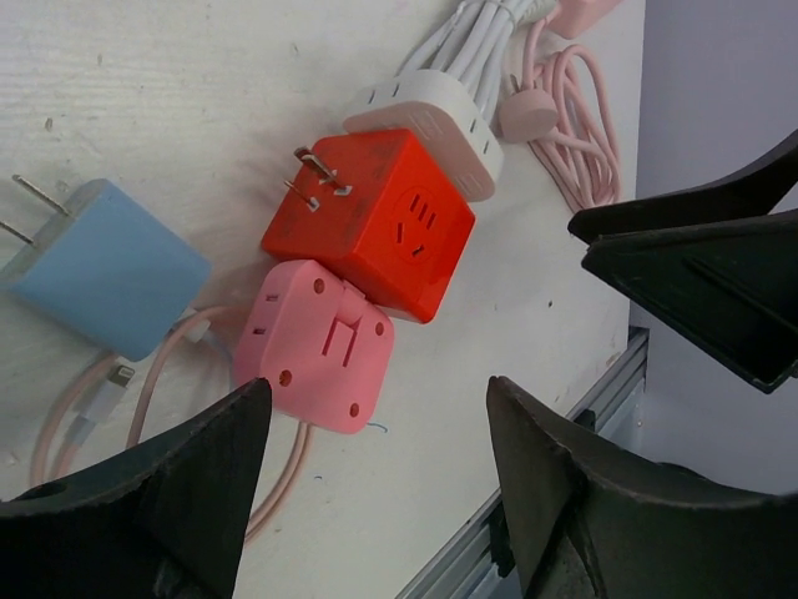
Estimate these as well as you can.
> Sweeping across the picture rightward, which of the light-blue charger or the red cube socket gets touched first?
the light-blue charger
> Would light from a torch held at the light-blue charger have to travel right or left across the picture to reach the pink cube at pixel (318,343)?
right
